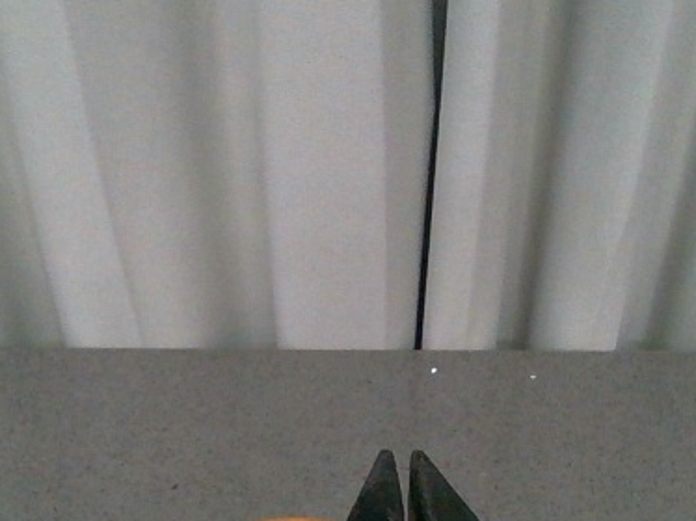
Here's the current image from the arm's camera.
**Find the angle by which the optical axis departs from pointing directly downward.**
~64 degrees

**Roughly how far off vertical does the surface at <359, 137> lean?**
~4 degrees

